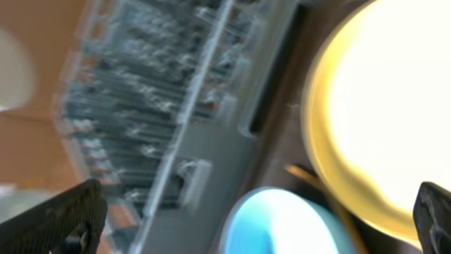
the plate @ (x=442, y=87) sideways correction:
13.4 cm right
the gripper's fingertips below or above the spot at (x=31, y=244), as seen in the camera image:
above
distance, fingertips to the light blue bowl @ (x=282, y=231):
22.5 cm
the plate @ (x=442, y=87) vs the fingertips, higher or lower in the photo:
higher
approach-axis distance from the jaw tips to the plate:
13.7 cm
